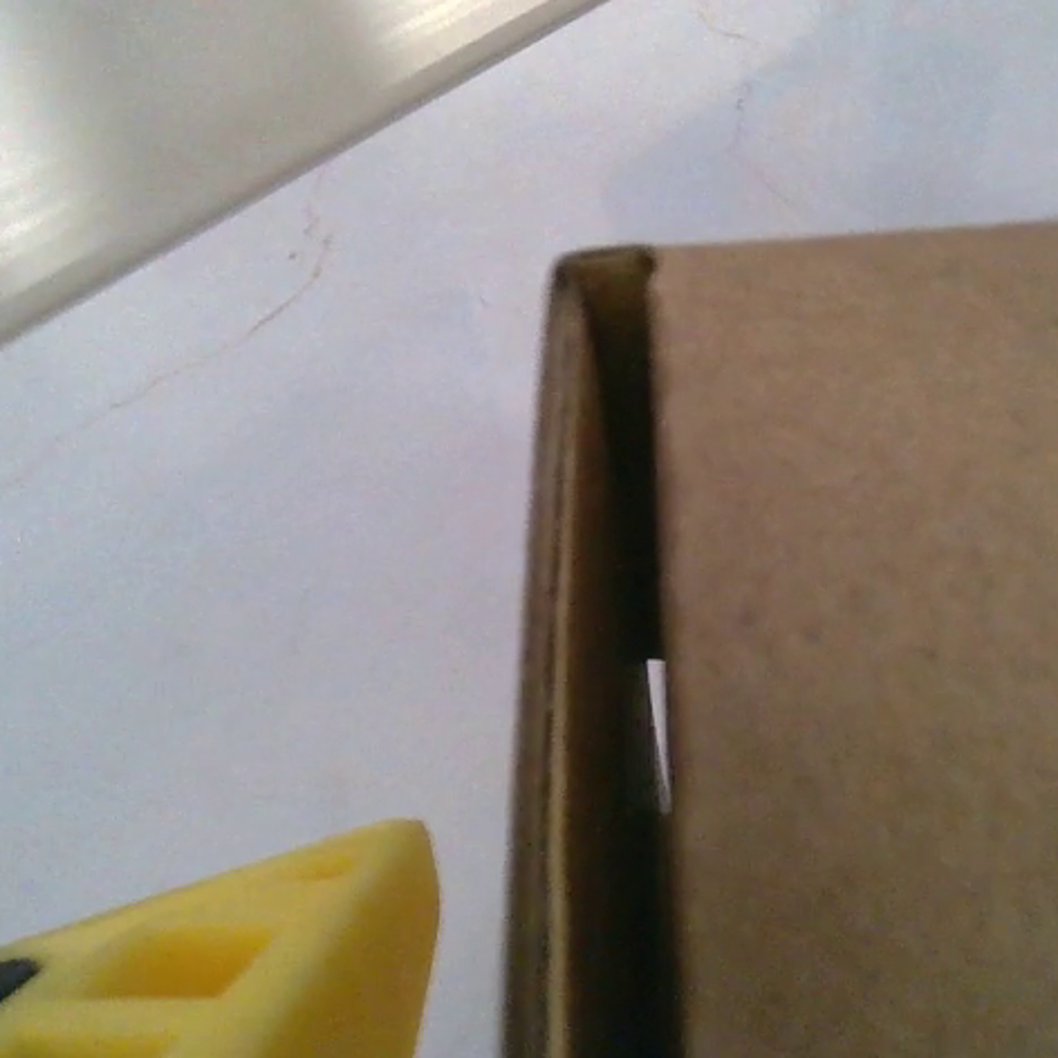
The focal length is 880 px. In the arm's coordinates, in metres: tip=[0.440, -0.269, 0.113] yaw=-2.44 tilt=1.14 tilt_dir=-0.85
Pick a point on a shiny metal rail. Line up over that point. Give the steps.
Shiny metal rail: at (155, 133)
Where the gripper would land: (663, 864)
Offset right in the picture ≈ -0.198 m
Offset up in the picture ≈ 0.308 m
Picture right, in the arm's axes = (cos(yaw), sin(yaw)) = (cos(-2.44), sin(-2.44)) = (-0.764, -0.645)
Picture up, in the arm's axes = (-sin(yaw), cos(yaw)) = (0.645, -0.764)
Move = offset right × picture right + offset up × picture up = -0.198 × (-0.764, -0.645) + 0.308 × (0.645, -0.764) = (0.350, -0.108) m
Target = tip + move = (0.440, -0.269) + (0.350, -0.108) = (0.790, -0.377) m
Distance to move = √(0.350² + (-0.108)²) = 0.366 m
Already lined up (within 0.02 m)? 0.366 ≥ 0.02, so no
